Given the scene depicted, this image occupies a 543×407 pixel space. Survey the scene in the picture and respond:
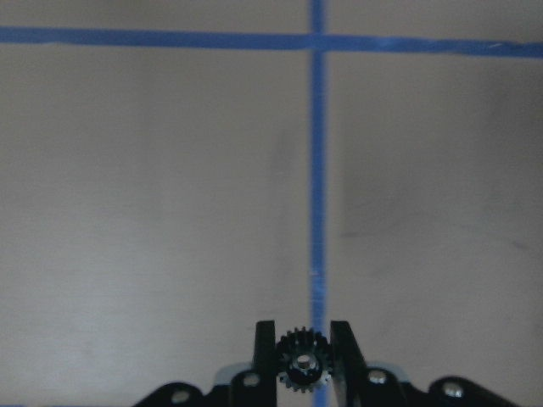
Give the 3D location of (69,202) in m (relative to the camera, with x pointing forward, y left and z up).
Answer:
(0.242, 0.125, 0.001)

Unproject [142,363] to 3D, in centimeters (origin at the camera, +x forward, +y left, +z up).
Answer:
(25.2, 8.4, -10.2)

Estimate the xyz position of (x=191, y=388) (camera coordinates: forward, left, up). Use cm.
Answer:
(10.7, 2.2, -5.0)

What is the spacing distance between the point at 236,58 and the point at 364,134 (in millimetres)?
91

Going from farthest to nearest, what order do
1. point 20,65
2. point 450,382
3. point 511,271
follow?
point 511,271, point 20,65, point 450,382

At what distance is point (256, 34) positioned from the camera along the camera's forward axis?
238 mm

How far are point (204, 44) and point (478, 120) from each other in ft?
0.57

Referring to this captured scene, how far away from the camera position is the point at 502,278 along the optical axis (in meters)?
0.26

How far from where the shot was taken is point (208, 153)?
243 millimetres

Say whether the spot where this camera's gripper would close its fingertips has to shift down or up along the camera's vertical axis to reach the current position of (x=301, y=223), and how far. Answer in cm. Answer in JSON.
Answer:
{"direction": "up", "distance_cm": 4.5}

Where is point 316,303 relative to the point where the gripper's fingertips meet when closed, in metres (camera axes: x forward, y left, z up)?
(0.093, -0.016, -0.007)

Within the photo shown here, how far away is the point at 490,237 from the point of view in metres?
0.25

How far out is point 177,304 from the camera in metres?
0.25

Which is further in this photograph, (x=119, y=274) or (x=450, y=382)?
(x=119, y=274)

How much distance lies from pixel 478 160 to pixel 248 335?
0.602 feet

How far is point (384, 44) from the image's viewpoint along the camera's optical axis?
24.1 centimetres

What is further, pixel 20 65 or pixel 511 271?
pixel 511 271

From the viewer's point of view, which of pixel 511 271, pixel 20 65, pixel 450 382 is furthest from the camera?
pixel 511 271

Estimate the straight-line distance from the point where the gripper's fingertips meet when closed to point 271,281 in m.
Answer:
0.09

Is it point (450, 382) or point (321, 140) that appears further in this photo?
point (321, 140)

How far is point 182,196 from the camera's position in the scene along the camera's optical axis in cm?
24.4

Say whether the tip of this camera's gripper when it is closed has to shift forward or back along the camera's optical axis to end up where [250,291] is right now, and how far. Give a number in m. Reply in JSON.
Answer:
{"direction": "forward", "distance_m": 0.091}

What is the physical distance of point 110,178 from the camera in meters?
0.24

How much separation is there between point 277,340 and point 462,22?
0.23 metres

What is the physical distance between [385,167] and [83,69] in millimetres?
193

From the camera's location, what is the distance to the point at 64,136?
9.41 inches

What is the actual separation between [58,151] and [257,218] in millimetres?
128
